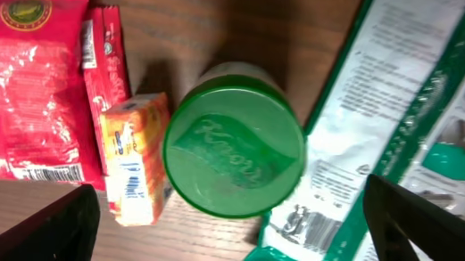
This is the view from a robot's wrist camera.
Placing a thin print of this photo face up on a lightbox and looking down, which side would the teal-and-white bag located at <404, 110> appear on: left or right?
right
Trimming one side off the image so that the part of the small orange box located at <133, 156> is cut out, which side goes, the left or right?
left
